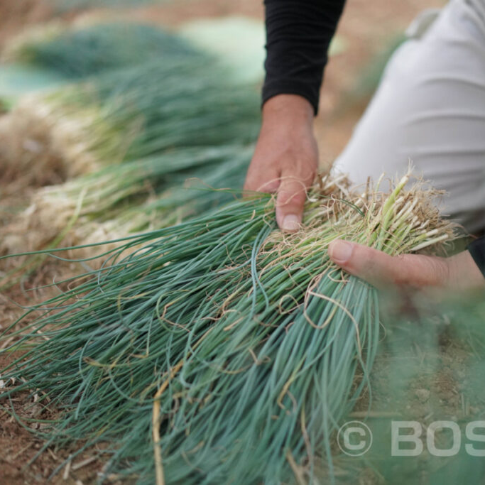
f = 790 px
I'm wondering how far the green onion bundle @ (150,112) is from the bundle of scallion @ (122,202). In cm, please. Round it. Leave out the unit. 18
